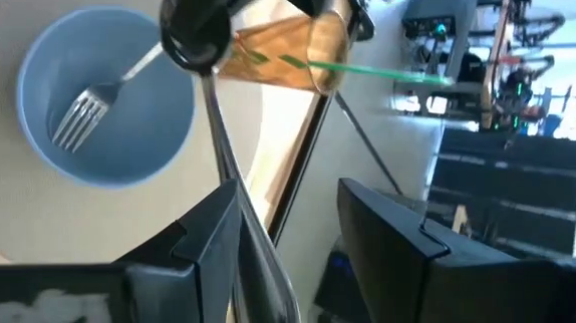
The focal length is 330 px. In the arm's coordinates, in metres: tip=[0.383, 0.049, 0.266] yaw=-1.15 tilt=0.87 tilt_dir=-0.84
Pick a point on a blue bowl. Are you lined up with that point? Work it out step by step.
Blue bowl: at (91, 45)
Going straight down, the gripper lands at: (52, 137)
Offset right in the image ≈ 0.031 m
Offset up in the image ≈ 0.079 m
Image right, in the arm's axes = (cos(yaw), sin(yaw)) = (cos(-1.15), sin(-1.15)) = (0.408, -0.913)
Image up, in the arm's axes = (-sin(yaw), cos(yaw)) = (0.913, 0.408)
Move = offset right × image right + offset up × image up = 0.031 × (0.408, -0.913) + 0.079 × (0.913, 0.408) = (0.085, 0.004) m
Target = tip + move = (0.383, 0.049) + (0.085, 0.004) = (0.468, 0.053) m
Distance to move = √(0.085² + 0.004²) = 0.085 m
Lined up (within 0.02 m)? 0.085 ≥ 0.02, so no
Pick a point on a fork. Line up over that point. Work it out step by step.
Fork: at (91, 103)
Going straight down, the gripper lands at: (52, 137)
Offset right in the image ≈ 0.034 m
Offset up in the image ≈ 0.029 m
Image right, in the arm's axes = (cos(yaw), sin(yaw)) = (cos(-1.15), sin(-1.15)) = (0.408, -0.913)
Image up, in the arm's axes = (-sin(yaw), cos(yaw)) = (0.913, 0.408)
Move = offset right × image right + offset up × image up = 0.034 × (0.408, -0.913) + 0.029 × (0.913, 0.408) = (0.040, -0.019) m
Target = tip + move = (0.383, 0.049) + (0.040, -0.019) = (0.423, 0.030) m
Distance to move = √(0.040² + (-0.019)²) = 0.044 m
Lined up before moving (within 0.02 m)? 0.044 ≥ 0.02, so no
